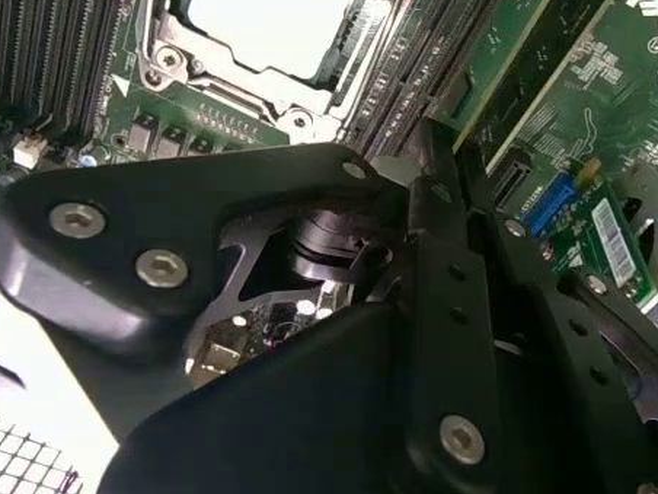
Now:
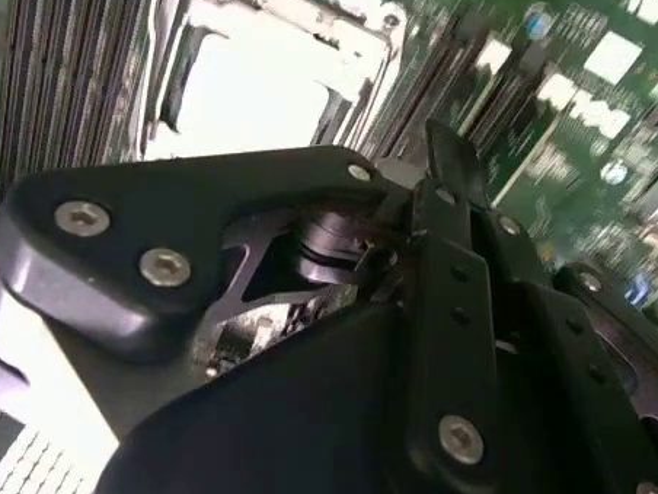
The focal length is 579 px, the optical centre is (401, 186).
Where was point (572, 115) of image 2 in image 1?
[630, 4]
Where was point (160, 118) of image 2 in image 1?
[170, 12]
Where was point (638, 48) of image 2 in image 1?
out of view
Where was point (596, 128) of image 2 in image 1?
[655, 19]
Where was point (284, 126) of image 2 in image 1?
[306, 21]
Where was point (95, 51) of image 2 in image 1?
out of view
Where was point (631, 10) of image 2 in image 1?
out of view
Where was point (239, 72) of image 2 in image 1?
out of view
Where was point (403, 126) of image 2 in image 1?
[439, 18]
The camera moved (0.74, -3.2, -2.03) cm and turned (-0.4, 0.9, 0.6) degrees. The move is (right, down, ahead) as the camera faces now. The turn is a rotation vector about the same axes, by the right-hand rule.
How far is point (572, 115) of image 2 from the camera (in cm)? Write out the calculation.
Same point in image 1: (630, 4)
Lens distortion: small
With the camera's turn undone = (630, 4) rotated by (0.4, -0.9, -0.6) degrees = (618, -2)
Shift in y = -2 - 115 = -117 px
Pixels from centre = -2 - 186 = -188 px
Depth = (focal length × move down - pixels from centre × move ahead) / shift = (579 × (-3.2) - (-188) × (-2.03)) / (-117) = (-1852.8 - 381.64) / (-117) = -2234.44 / (-117) = 19.1 cm
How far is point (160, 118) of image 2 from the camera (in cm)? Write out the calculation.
Same point in image 1: (170, 12)
Lens distortion: small
With the camera's turn undone = (170, 12) rotated by (0.4, -0.9, -0.6) degrees = (157, 9)
Shift in y = 9 - 118 = -109 px
Pixels from centre = 9 - 186 = -177 px
Depth = (focal length × move down - pixels from centre × move ahead) / shift = (579 × (-3.2) - (-177) × (-2.03)) / (-109) = (-1852.8 - 359.31) / (-109) = -2212.11 / (-109) = 20.3 cm
